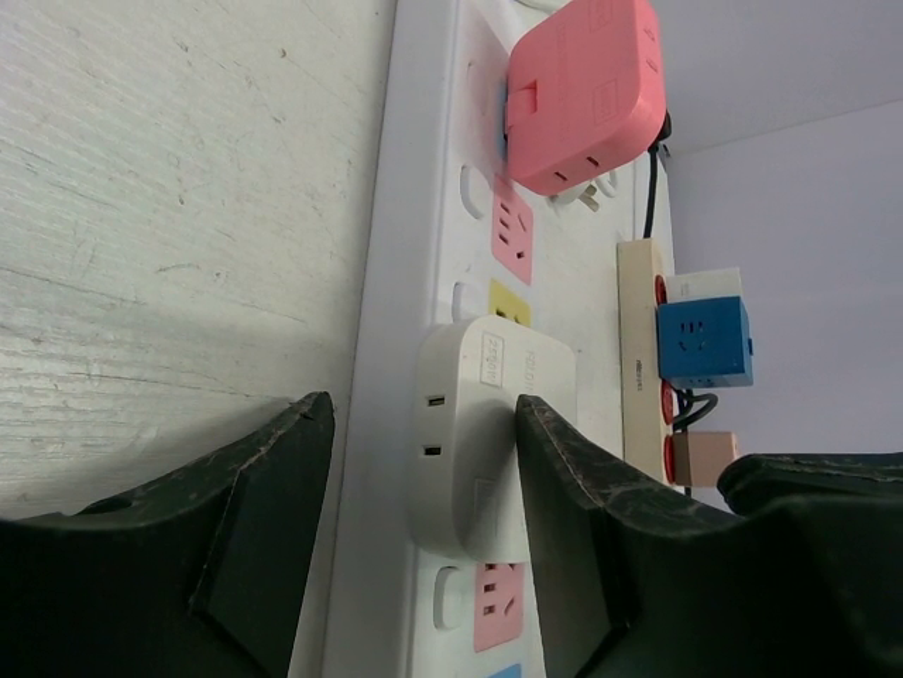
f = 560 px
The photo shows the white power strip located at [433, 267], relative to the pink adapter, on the left.
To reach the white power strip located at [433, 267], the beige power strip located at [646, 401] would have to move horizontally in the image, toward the left.
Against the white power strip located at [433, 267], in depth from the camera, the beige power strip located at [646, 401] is farther.
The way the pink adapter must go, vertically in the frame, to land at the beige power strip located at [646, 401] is down.
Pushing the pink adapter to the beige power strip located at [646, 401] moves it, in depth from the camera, farther
